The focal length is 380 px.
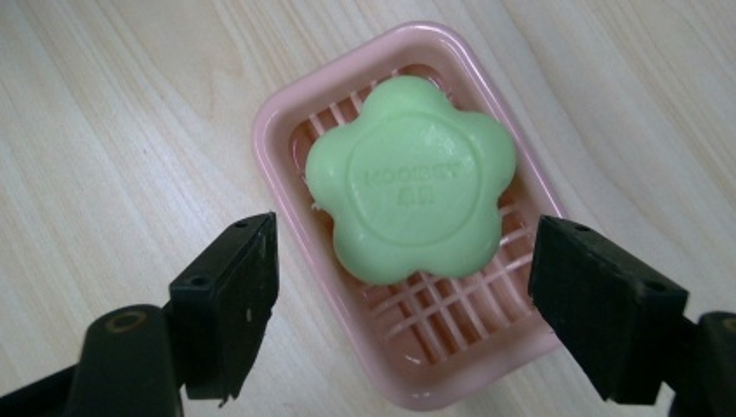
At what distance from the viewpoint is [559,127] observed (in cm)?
15.7

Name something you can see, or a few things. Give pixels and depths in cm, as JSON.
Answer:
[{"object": "pink slatted soap dish", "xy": [285, 113], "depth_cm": 13.2}, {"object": "green flower-shaped soap", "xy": [408, 179], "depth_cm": 10.8}]

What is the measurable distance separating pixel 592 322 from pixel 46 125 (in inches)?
8.78

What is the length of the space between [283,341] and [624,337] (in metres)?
0.13

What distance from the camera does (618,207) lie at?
0.15 meters

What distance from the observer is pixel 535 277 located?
0.311 feet

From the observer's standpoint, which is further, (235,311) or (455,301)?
(455,301)

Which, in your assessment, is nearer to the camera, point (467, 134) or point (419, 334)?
point (467, 134)

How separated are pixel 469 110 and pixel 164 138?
13.1cm

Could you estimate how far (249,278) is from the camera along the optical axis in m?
0.08

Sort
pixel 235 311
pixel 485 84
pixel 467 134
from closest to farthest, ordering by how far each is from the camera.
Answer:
pixel 235 311 < pixel 467 134 < pixel 485 84

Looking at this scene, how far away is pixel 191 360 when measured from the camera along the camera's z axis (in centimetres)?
6.7

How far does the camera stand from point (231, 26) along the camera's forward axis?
168mm

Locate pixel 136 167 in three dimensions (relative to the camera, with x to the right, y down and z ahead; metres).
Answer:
(-0.103, -0.018, 0.167)

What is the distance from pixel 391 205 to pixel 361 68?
0.180 feet

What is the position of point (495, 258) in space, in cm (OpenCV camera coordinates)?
(4.8, 1.9, 14.2)

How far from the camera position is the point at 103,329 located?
0.06 meters

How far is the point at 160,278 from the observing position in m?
0.16
